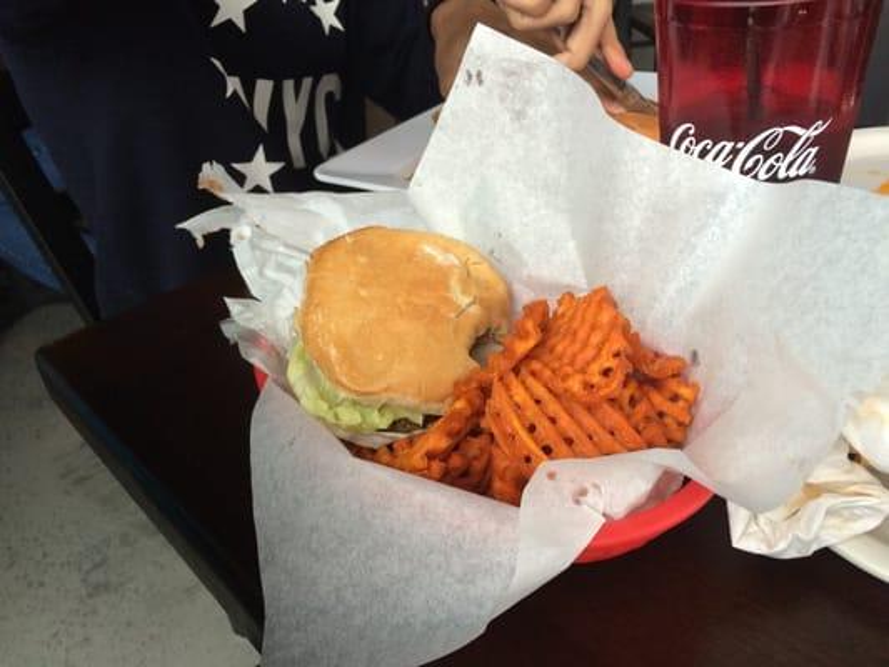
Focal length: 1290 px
> Verify: width of the burger > 0.2 m?
No
> So how long's the "coca-cola" text?
It's 0.066 m long.
> Depth comparison between the white plate at column 406, row 152 and the "coca-cola" text: which is farther?
I'd go with the white plate.
> Compute the depth of the lettuce leaf in camera coordinates.
Close to 0.594 m.
> Which object has the greater depth, the red plastic basket or the burger?
The burger is further.
> Find the real distance, not the image one, between the lettuce leaf at column 339, row 401 and the white plate at column 406, row 152.
~0.345 m
